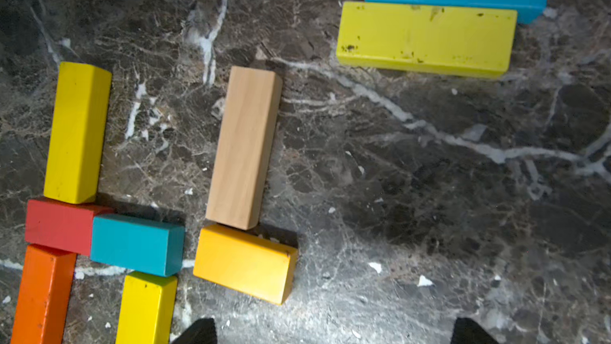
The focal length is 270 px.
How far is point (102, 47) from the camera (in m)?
0.203
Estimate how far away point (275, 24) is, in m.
0.176
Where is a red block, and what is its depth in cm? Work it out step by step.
Position in the image: (58, 224)
Endpoints: (62, 250), (71, 204)
Size in pixels = √((71 − 62)² + (250 − 204)²) = 47 px
Physical size ≈ 3.1 cm
Distance = focal length × physical size ÷ size in pixels = 270 × 3.1 ÷ 47 = 17.8 cm
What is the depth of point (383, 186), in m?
0.162
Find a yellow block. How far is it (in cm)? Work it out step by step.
Position in the image: (401, 37)
Endpoints: (339, 31), (511, 45)
Size in pixels = √((511 − 339)² + (45 − 31)²) = 173 px
Physical size ≈ 8.9 cm
Distance = focal length × physical size ÷ size in pixels = 270 × 8.9 ÷ 173 = 13.9 cm
